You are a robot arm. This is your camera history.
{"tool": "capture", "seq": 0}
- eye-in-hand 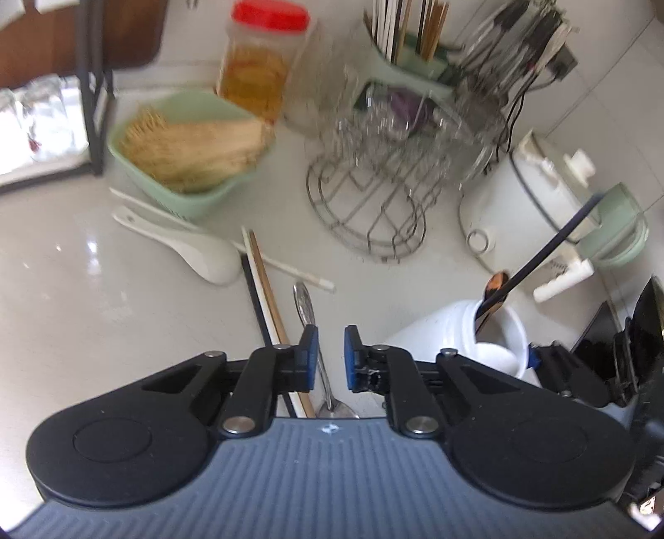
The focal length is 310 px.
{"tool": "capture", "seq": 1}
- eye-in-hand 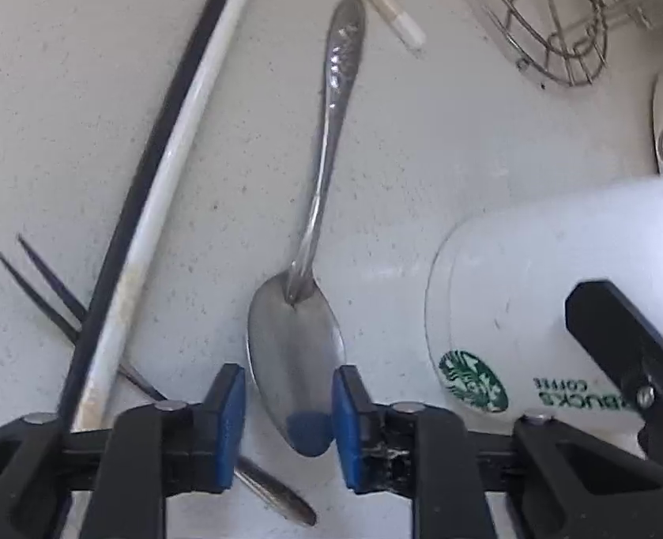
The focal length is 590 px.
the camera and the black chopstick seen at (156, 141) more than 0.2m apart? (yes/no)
no
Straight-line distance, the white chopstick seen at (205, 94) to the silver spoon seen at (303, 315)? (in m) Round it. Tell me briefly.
I get 0.08m.
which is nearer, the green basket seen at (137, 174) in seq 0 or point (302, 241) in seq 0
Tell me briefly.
The nearer one is the green basket seen at (137, 174) in seq 0.
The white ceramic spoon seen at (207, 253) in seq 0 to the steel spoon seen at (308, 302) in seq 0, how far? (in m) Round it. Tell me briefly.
Just about 0.10m.
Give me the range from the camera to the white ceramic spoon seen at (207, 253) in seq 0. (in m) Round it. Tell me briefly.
It's 0.26m away.
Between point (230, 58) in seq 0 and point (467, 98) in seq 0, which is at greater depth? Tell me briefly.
Point (467, 98) in seq 0 is further.
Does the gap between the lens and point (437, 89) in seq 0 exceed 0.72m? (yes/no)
no
